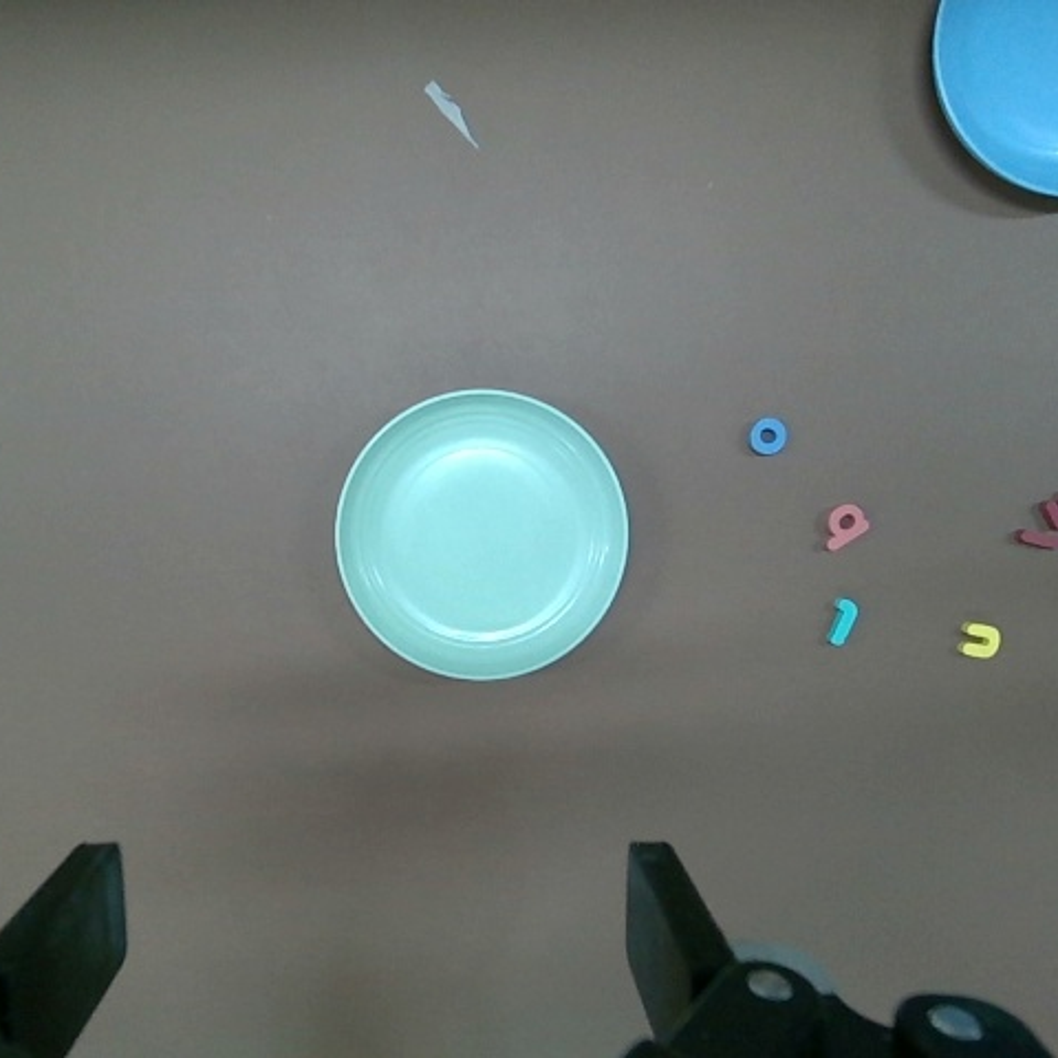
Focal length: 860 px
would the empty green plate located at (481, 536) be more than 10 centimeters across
Yes
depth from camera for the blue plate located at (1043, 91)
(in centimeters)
56.1
